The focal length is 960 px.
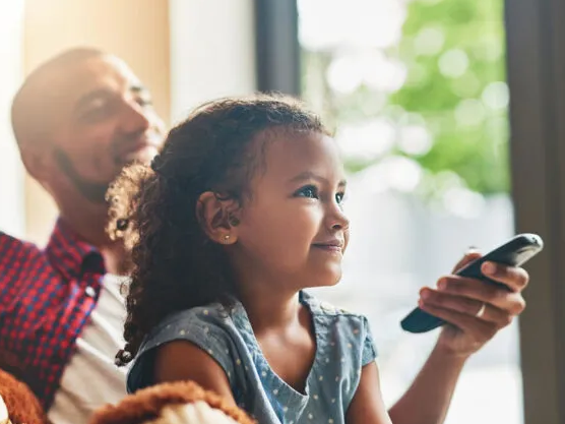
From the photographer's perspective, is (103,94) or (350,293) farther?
(350,293)

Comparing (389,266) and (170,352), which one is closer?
(170,352)

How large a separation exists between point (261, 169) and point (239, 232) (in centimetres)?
7

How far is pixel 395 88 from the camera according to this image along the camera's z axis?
267cm

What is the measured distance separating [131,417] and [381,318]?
133 centimetres

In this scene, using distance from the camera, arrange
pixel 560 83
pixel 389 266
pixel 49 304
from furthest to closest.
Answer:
pixel 389 266
pixel 560 83
pixel 49 304

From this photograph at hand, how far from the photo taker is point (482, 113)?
3.01m

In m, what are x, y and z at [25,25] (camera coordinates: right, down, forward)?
(-0.47, -0.34, 1.71)

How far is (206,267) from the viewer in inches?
41.2

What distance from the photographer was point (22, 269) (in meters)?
1.29

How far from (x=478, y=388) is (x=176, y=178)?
1322mm

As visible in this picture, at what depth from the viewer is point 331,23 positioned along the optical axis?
80.7 inches

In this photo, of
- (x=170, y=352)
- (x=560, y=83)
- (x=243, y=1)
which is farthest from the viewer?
(x=243, y=1)

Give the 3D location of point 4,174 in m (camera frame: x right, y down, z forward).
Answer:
(-0.51, -0.07, 1.74)

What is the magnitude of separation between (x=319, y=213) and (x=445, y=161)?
2343 mm

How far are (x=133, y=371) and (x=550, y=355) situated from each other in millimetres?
747

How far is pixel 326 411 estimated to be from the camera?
3.48ft

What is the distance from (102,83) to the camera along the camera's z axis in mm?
1433

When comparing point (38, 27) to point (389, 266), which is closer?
point (38, 27)

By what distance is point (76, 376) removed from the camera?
123 centimetres

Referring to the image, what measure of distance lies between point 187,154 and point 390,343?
1.04 metres

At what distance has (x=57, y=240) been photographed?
1353mm

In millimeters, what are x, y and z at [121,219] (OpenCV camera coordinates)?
(-198, 9, 1168)
